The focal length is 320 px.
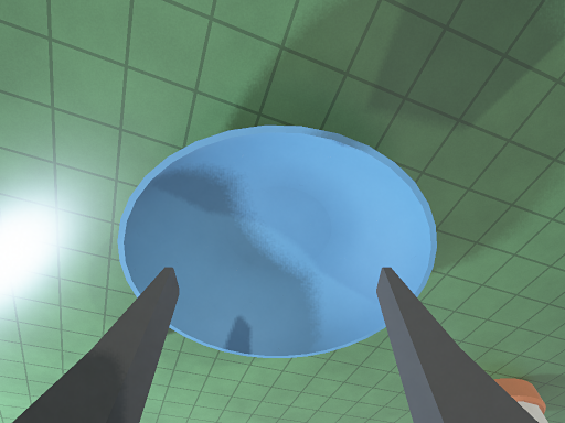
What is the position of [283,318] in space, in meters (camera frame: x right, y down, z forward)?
(0.000, 0.079, 0.236)

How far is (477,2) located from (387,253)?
0.439ft

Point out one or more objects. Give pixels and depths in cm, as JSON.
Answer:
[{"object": "bowl", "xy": [277, 238], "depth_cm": 21.2}]

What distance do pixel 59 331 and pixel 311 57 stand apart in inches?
11.62

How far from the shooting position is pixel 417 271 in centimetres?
18.5

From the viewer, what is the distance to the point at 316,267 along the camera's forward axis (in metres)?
0.227

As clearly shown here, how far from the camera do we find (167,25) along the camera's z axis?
5.68 inches

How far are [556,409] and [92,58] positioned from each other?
21.60 inches

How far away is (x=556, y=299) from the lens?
0.257m

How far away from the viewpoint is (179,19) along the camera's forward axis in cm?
14.3

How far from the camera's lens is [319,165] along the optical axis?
17.5cm

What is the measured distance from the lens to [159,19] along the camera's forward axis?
0.468 feet

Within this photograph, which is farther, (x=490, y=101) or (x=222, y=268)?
(x=222, y=268)

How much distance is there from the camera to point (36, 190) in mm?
193

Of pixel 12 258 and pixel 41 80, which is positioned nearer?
pixel 41 80

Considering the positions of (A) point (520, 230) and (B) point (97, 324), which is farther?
(B) point (97, 324)

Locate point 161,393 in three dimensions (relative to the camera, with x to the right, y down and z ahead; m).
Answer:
(-0.127, 0.192, 0.339)
